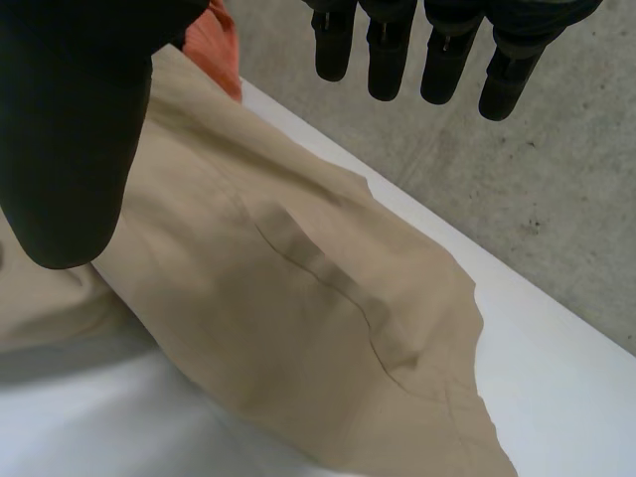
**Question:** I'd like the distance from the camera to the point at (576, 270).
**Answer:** Roughly 22 inches.

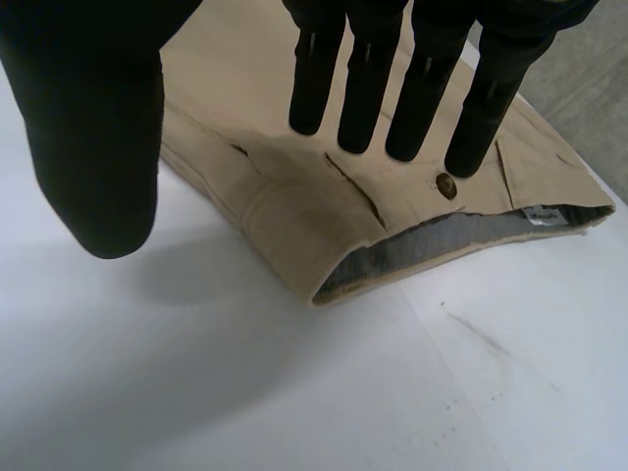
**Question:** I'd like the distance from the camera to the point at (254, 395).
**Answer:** Roughly 5 inches.

